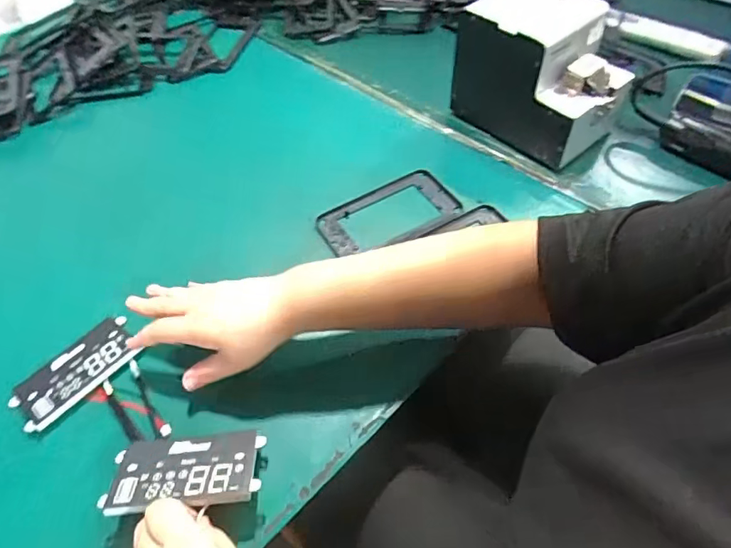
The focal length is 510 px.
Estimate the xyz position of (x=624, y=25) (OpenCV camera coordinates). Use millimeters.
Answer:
(416, -399, 810)

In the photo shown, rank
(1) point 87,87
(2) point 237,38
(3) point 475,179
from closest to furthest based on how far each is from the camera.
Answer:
(3) point 475,179, (1) point 87,87, (2) point 237,38

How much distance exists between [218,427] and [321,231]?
24.7cm

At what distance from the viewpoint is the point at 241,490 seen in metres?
0.38

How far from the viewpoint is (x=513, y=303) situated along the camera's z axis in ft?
1.37

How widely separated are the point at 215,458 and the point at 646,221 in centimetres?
36.8

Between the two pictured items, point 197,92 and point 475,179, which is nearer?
point 475,179

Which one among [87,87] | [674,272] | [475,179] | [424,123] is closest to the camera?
[674,272]

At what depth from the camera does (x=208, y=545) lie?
32.9cm

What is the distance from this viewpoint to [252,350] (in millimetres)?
424

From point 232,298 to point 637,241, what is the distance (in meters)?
0.32

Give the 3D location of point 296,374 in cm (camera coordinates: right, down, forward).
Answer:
(-6.6, 9.5, 48.2)

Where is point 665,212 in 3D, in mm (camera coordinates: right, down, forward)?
(205, -42, 345)

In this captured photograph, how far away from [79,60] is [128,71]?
0.319ft

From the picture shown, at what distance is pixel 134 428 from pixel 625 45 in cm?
85.7

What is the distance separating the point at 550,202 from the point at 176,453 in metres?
0.47

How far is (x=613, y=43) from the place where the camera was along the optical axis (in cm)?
79.7

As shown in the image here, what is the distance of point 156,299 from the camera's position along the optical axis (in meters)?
0.48

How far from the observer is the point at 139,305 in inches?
18.93

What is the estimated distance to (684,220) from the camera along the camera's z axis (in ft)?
1.11

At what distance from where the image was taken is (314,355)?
48.7cm

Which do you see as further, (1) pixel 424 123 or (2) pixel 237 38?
(2) pixel 237 38

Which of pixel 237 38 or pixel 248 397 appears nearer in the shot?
pixel 248 397
